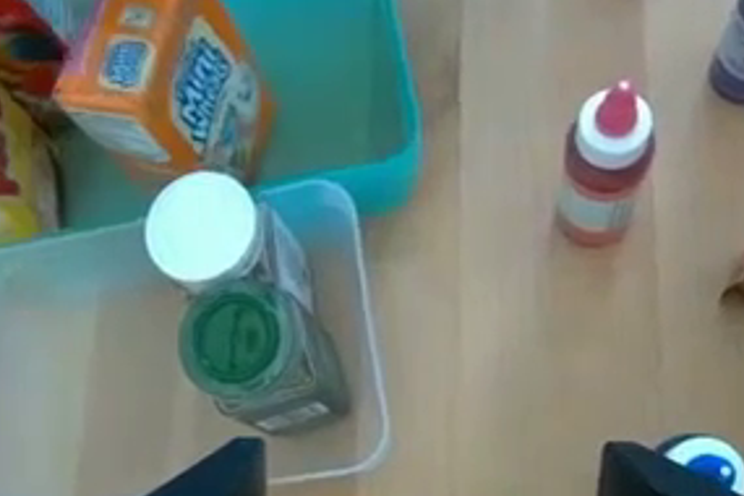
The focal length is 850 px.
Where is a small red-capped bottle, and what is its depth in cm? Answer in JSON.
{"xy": [609, 142], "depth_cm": 31.6}
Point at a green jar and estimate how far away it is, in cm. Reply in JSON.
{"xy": [259, 358], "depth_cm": 30.6}
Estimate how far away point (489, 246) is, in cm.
41.5
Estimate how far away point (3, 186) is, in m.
0.38
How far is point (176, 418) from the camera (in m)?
0.42
